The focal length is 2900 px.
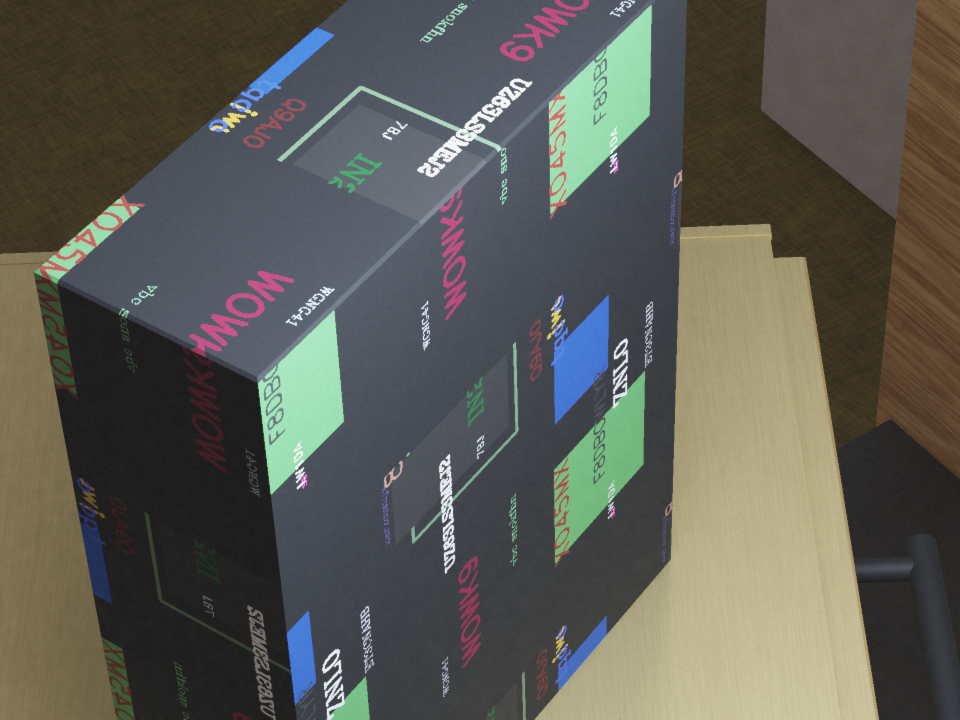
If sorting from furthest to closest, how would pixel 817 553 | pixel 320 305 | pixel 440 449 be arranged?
pixel 817 553, pixel 440 449, pixel 320 305

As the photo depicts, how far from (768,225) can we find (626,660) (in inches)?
7.59

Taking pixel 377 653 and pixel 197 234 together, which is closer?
pixel 197 234

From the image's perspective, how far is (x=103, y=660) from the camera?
2.766ft

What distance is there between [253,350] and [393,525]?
0.300ft

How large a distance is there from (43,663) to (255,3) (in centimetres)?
241.5

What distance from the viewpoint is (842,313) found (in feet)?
9.289

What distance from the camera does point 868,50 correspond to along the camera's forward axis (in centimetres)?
282.9

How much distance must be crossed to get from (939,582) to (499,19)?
30.7 centimetres

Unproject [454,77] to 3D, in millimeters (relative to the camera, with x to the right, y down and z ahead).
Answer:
(-6, -66, 682)

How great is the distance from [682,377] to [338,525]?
0.882 ft

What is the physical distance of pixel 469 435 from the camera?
0.711 m

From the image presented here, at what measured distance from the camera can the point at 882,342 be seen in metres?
2.801

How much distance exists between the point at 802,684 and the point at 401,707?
14.3 centimetres

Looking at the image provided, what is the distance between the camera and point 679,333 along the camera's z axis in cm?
93.3

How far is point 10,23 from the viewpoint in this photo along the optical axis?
3192 millimetres

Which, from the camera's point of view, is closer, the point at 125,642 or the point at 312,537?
the point at 312,537

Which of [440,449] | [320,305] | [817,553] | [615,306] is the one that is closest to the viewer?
[320,305]

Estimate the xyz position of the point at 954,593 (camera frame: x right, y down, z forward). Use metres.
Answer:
(0.253, 0.125, 1.549)

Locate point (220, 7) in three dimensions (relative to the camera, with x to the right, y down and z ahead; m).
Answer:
(-0.286, -0.389, 3.202)

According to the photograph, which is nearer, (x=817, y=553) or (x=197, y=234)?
(x=197, y=234)

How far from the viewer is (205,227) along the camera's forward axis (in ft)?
2.121

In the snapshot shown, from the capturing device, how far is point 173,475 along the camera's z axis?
65.7 cm
